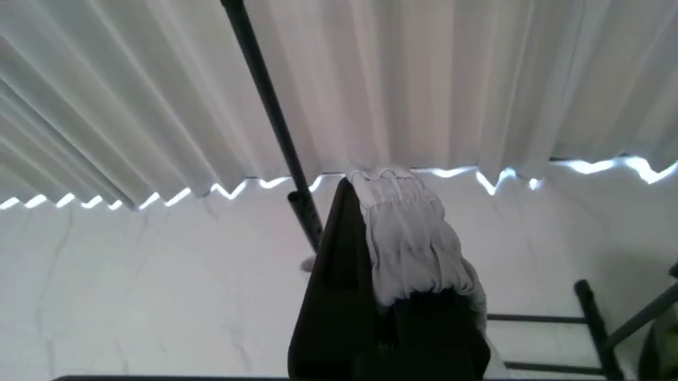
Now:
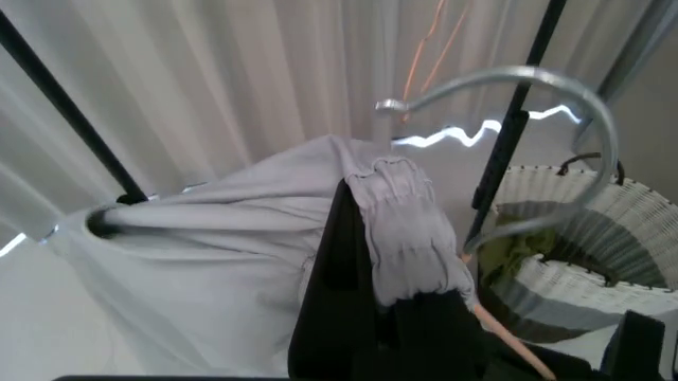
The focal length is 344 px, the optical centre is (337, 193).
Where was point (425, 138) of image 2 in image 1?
[591, 163]
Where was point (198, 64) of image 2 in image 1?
[361, 59]
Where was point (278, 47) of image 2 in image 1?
[445, 47]
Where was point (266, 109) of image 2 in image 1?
[416, 110]
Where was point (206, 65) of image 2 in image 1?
[368, 60]
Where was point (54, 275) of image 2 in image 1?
[205, 229]
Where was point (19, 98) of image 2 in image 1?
[209, 78]
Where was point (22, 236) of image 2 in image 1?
[187, 191]
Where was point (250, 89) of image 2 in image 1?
[405, 88]
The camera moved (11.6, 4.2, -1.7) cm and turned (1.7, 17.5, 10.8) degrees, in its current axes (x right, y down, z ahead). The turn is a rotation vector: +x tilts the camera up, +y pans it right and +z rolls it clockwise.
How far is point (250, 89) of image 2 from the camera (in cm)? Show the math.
In image 1: (405, 88)
Lens distortion: small
Corrected for the turn = (405, 88) rotated by (-1.7, -17.5, -10.8) degrees = (280, 99)
Disparity in x = 280 - 250 = 30 px
Pixels from centre = 280 - 337 = -57 px
Depth = (focal length * move right - pixels from centre * move ahead) / disparity = (344 * 11.6 - (-57) * (-1.7)) / 30 = (3990.4 - 96.9) / 30 = 3893.5 / 30 = 129.8 cm
